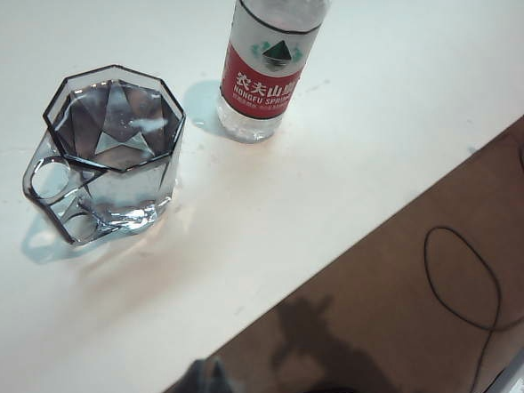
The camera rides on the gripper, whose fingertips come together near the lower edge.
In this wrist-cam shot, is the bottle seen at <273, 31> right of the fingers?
Yep.
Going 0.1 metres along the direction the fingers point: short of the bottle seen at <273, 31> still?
Yep.
